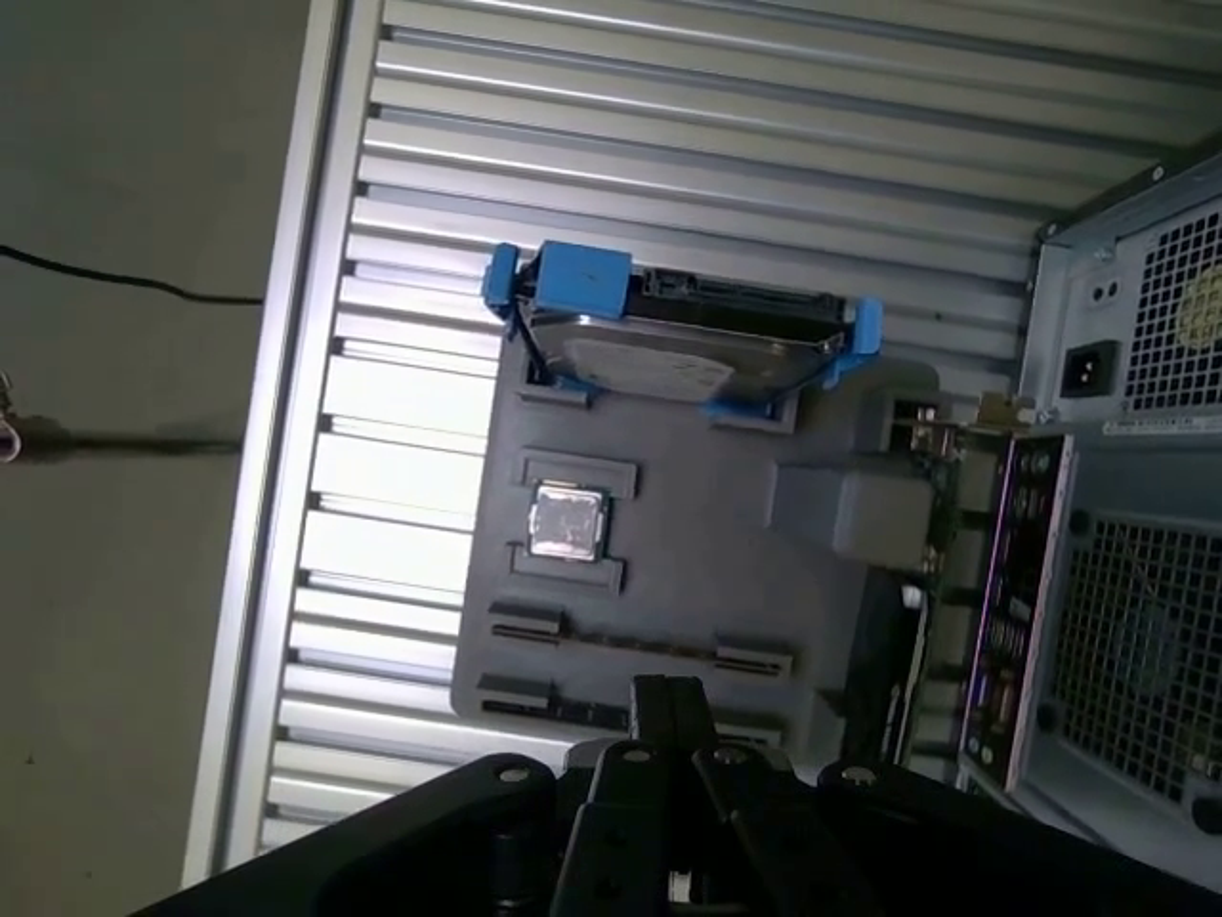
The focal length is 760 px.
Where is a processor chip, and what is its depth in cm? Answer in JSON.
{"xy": [566, 524], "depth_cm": 35.9}
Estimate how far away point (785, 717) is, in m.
0.37
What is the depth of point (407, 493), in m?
0.38
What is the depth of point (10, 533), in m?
1.17
